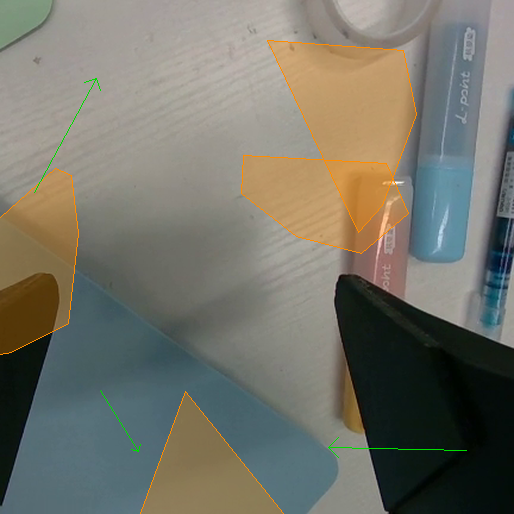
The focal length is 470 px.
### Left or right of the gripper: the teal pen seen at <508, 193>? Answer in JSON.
{"estimate": "right"}

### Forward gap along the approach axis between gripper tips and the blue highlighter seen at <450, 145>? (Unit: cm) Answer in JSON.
{"estimate_cm": 6.8}

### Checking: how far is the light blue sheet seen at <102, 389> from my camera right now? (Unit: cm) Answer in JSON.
{"estimate_cm": 19.1}

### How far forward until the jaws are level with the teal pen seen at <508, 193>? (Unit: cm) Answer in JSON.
{"estimate_cm": 6.5}

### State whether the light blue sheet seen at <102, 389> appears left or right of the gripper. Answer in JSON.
{"estimate": "left"}

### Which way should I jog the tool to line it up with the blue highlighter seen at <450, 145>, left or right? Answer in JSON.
{"estimate": "right"}

